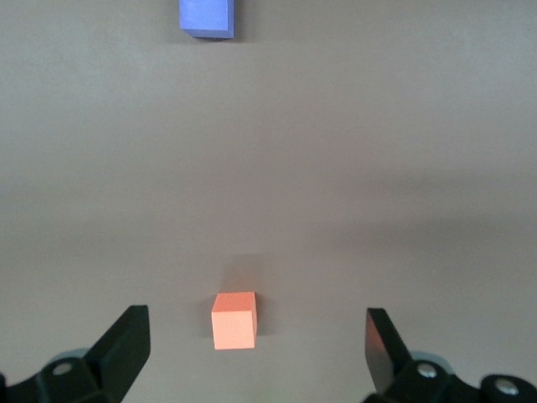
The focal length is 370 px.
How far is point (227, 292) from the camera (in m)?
0.59
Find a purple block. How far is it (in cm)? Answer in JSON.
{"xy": [206, 7], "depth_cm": 45.0}
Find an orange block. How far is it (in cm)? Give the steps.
Position in the image: (233, 320)
Edge pixels: (233, 292), (235, 349)
Size in the image = √((235 - 233)² + (349 - 292)²) = 57 px
True size ≈ 8.4 cm
Depth = focal length × true size / size in the image = 370 × 8.4 / 57 = 54.5 cm
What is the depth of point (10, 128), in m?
0.53
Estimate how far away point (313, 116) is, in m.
0.54
